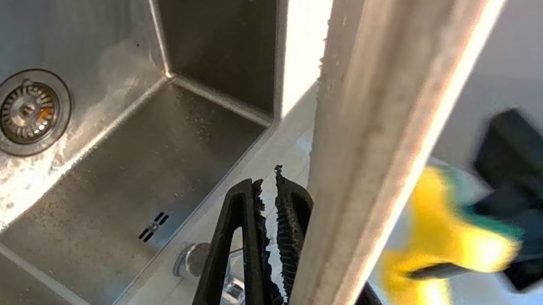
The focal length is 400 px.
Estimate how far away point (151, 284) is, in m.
0.522
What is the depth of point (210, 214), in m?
0.562
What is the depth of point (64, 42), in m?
0.497
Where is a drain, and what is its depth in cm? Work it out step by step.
Pixel: (27, 118)
Edges: (8, 152), (49, 72)
Apparent span = √((49 − 8)² + (152 − 72)²) = 90 px
Actual span ≈ 11.4 cm
Depth = focal length × actual span ÷ apparent span = 400 × 11.4 ÷ 90 = 50.7 cm
